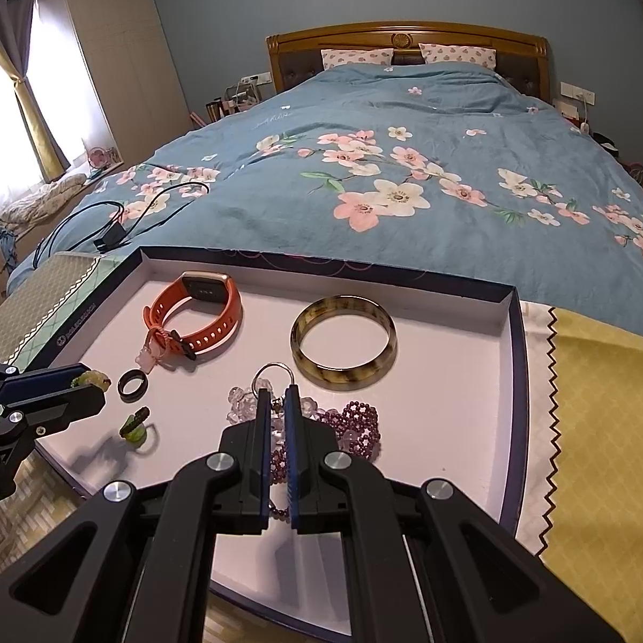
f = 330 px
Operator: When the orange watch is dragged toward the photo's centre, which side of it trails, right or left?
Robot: left
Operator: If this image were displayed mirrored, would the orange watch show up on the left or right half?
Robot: right
